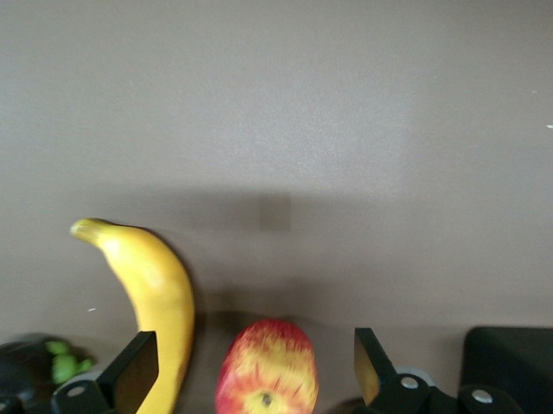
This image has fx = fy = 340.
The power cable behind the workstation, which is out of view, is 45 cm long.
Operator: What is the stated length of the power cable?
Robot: The power cable is stated to be 45 cm long.
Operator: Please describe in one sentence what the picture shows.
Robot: The picture shows a yellow banana, a red-and-yellow apple and a partly visible dark object with green parts on a grey surface, with black gripper jaws in the foreground.
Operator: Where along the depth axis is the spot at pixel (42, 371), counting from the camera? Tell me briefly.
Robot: That's 228 millimeters.
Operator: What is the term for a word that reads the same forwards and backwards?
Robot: A palindrome
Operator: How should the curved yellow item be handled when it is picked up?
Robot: It should be gripped gently around its middle to avoid bruising it.
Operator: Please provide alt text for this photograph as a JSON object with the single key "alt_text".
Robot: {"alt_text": "A banana and a red-and-yellow apple on a plain grey surface, with black gripper parts along the lower edge."}
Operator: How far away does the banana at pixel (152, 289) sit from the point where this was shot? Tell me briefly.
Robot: That's 225 millimeters.
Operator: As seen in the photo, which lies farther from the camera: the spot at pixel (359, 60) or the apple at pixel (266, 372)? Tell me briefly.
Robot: The spot at pixel (359, 60) is deeper.
